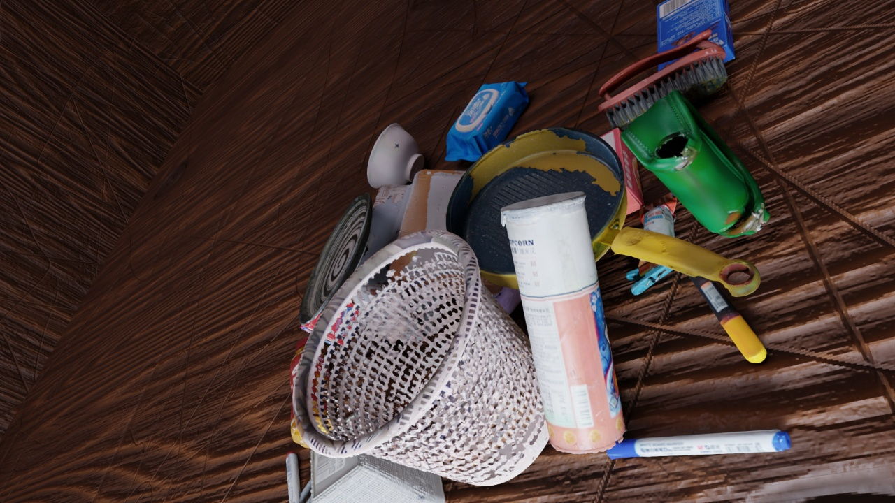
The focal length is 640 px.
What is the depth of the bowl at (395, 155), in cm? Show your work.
Edge pixels: (395, 123), (395, 186)
True size across the view ~ 10.9 cm
Size in pixels = 186 - 123 = 63 px
Depth = focal length * true size / size in pixels = 640 * 10.9 / 63 = 110.7 cm
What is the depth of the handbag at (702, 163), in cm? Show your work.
Edge pixels: (647, 109), (753, 233)
True size across the view ~ 15.2 cm
Size in pixels = sqrt((753 - 647)**2 + (233 - 109)**2) = 163 px
Depth = focal length * true size / size in pixels = 640 * 15.2 / 163 = 59.7 cm
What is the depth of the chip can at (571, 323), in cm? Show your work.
Edge pixels: (541, 197), (586, 453)
True size across the view ~ 22.4 cm
Size in pixels = sqrt((586 - 541)**2 + (453 - 197)**2) = 260 px
Depth = focal length * true size / size in pixels = 640 * 22.4 / 260 = 55.1 cm
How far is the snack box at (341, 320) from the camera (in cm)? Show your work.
Edge pixels: (352, 300), (330, 342)
True size across the view ~ 6.8 cm
Size in pixels = sqrt((352 - 330)**2 + (342 - 300)**2) = 47 px
Depth = focal length * true size / size in pixels = 640 * 6.8 / 47 = 92.6 cm
